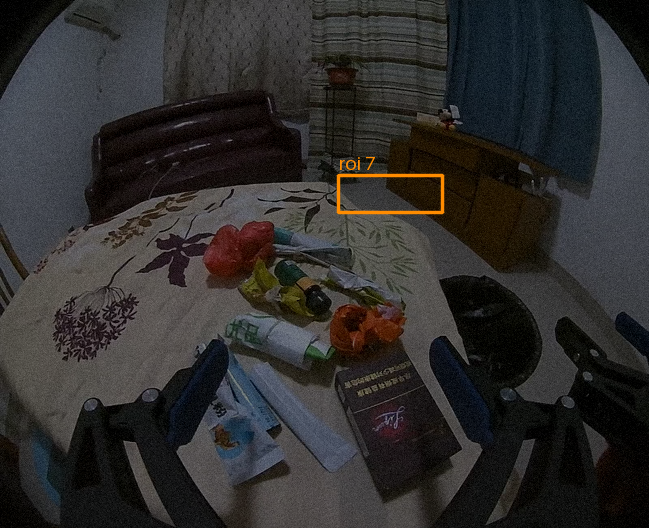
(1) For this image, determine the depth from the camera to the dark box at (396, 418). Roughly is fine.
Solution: approximately 130 mm
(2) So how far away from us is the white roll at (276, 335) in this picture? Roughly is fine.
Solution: approximately 177 mm
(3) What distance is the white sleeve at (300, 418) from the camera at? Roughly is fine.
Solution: approximately 144 mm
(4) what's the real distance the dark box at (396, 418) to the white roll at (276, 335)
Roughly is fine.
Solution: approximately 102 mm
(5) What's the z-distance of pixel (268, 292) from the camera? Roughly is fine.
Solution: approximately 220 mm
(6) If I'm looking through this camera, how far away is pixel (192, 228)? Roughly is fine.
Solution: approximately 348 mm
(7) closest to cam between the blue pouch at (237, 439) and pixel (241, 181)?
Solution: the blue pouch at (237, 439)
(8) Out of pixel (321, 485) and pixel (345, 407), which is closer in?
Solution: pixel (321, 485)
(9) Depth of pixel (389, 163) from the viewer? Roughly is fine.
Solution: approximately 2018 mm
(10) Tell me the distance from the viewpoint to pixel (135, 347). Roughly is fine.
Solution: approximately 177 mm
